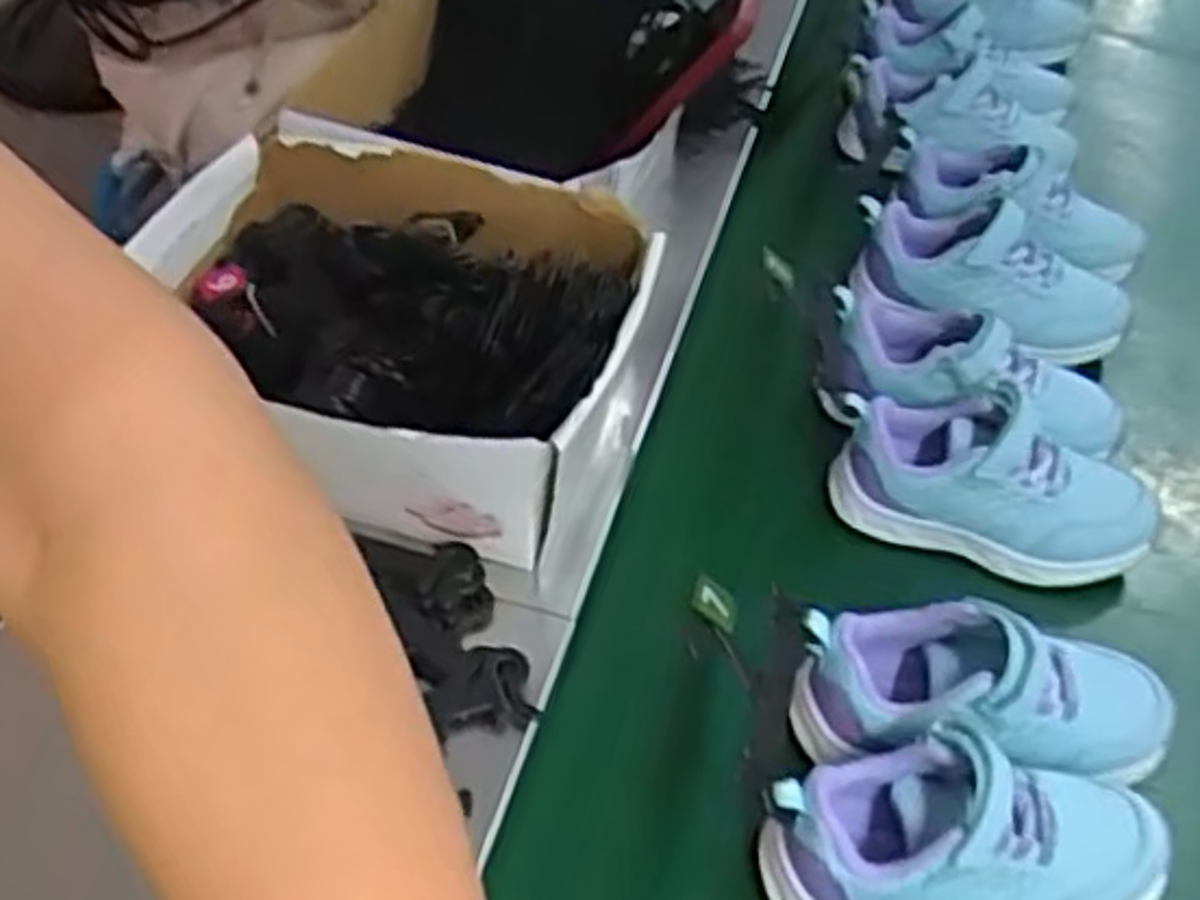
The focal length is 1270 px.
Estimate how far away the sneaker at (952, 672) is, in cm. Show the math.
Edge pixels: (794, 674), (1173, 699)
Real size across the line of sight ~ 16.7 cm
Apparent size = sqrt((1173 - 794)**2 + (699 - 674)**2) = 380 px
Depth = focal length * real size / apparent size = 1270 * 16.7 / 380 = 55.8 cm
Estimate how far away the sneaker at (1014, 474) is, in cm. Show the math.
Edge pixels: (848, 436), (1158, 530)
Real size across the line of sight ~ 16.5 cm
Apparent size = sqrt((1158 - 848)**2 + (530 - 436)**2) = 324 px
Depth = focal length * real size / apparent size = 1270 * 16.5 / 324 = 64.7 cm
